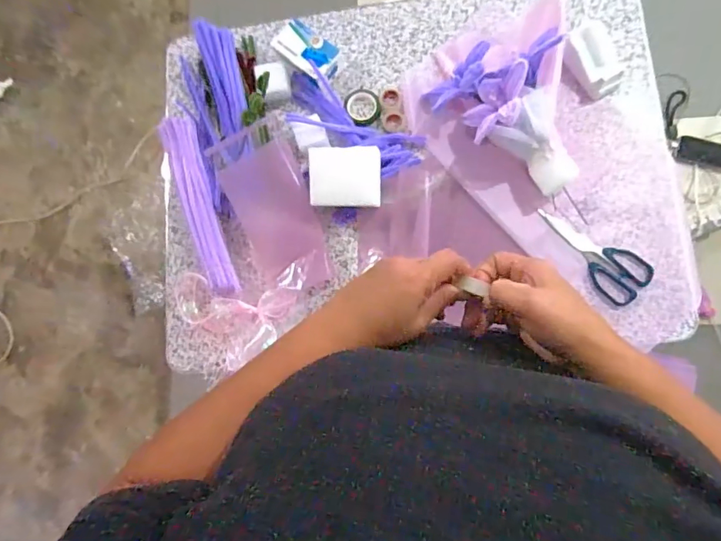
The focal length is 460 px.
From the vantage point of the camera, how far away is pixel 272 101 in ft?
2.55

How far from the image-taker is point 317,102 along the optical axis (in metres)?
0.77

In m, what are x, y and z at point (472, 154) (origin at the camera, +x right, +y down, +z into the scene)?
(0.177, -0.182, 0.733)

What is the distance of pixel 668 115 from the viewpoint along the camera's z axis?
1.35 meters

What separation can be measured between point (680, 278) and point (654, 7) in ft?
4.12

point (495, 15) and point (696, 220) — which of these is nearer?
point (495, 15)

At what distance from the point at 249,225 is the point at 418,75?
370 millimetres

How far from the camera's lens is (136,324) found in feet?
5.17

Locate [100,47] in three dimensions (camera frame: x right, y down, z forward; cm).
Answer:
(-94.6, -81.2, 169.3)

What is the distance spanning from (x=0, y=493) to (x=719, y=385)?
2364 mm

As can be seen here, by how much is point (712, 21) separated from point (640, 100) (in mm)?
1050

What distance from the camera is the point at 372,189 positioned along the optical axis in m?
0.71

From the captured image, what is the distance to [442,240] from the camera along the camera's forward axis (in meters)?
0.74

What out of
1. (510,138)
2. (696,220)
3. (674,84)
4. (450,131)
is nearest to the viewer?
(510,138)

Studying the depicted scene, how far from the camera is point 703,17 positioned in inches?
55.40

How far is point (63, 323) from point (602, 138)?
175.5 centimetres

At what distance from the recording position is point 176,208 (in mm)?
790

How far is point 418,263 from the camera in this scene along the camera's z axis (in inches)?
15.05

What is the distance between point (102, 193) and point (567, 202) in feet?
5.09

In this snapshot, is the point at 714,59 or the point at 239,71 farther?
the point at 714,59

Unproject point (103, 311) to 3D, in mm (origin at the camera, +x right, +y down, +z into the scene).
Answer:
(-881, 142, 1595)

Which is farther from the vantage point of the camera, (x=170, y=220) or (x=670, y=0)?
(x=670, y=0)

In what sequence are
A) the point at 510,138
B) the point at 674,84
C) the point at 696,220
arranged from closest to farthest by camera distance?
the point at 510,138 < the point at 696,220 < the point at 674,84
